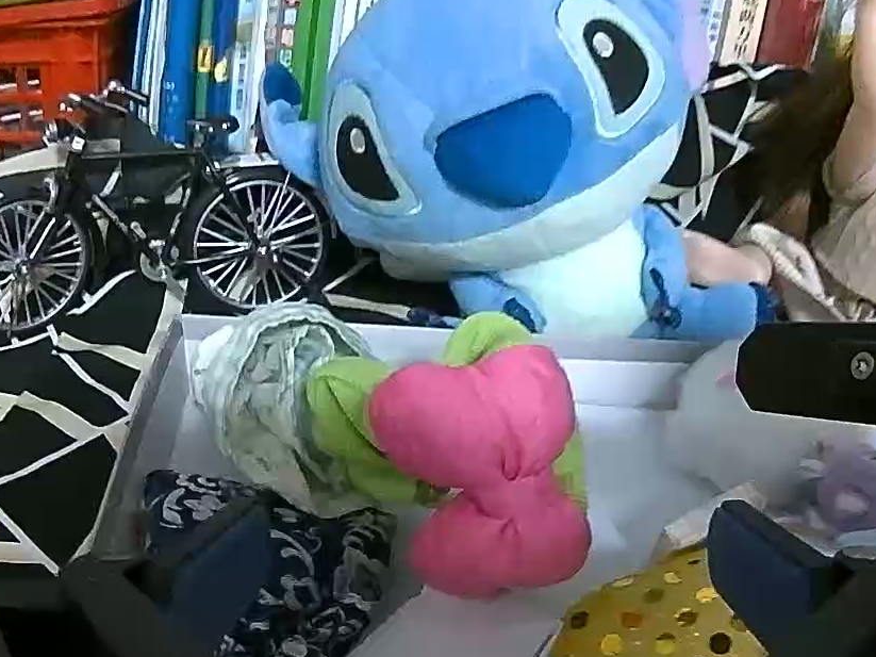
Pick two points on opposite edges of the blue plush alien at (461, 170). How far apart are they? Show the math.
Real size: about 14.4 cm
Opposite edges: (329, 202), (686, 118)
Size in pixels = sqrt((686 - 329)^2 + (202 - 118)^2) = 367 px
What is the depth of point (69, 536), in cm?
22.6
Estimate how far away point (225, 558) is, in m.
0.108
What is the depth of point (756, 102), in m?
0.410
